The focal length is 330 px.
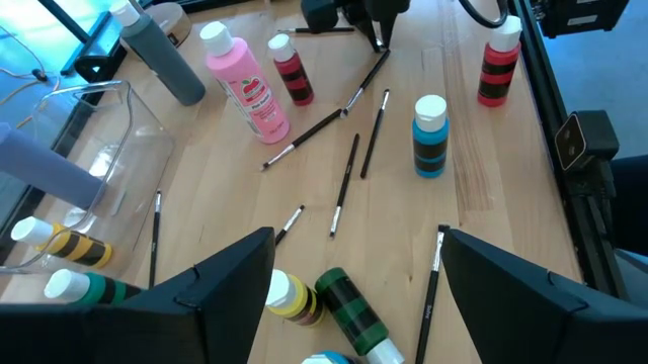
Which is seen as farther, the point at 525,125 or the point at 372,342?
the point at 525,125

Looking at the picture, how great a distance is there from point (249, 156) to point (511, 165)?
0.32m

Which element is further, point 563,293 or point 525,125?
point 525,125

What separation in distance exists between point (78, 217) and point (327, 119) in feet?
1.28

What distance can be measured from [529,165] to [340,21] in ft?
1.24

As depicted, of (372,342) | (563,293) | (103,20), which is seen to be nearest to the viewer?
(563,293)

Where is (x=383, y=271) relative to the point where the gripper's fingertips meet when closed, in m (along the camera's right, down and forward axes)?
(0.046, 0.068, 0.220)

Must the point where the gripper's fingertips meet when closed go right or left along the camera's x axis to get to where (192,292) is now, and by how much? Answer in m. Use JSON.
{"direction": "left", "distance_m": 0.036}

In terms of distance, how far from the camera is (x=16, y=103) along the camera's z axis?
2.40m

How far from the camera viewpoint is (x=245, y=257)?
8.0cm

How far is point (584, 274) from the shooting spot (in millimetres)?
288

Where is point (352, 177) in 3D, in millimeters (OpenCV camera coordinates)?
(31, -9, 394)

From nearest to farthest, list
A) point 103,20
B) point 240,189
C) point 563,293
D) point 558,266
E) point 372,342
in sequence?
point 563,293 → point 372,342 → point 558,266 → point 240,189 → point 103,20

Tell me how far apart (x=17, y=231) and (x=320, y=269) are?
32.1 cm

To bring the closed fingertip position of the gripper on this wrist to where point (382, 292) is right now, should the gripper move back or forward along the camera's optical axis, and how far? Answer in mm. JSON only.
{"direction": "forward", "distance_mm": 210}

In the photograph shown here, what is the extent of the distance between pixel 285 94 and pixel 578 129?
366mm

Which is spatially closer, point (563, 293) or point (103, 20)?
point (563, 293)

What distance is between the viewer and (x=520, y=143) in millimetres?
364

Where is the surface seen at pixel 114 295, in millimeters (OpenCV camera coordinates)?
(-221, 115, 338)

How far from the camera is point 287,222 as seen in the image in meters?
0.39

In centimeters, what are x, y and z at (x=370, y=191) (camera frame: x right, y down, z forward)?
(4.9, 0.7, 37.8)

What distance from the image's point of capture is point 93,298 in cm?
31.8

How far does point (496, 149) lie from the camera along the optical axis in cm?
36.6

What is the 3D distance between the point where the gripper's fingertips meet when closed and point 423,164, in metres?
0.26

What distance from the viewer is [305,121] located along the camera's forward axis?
1.502ft

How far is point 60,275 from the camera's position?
30.3 cm

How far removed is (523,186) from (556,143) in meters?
0.06
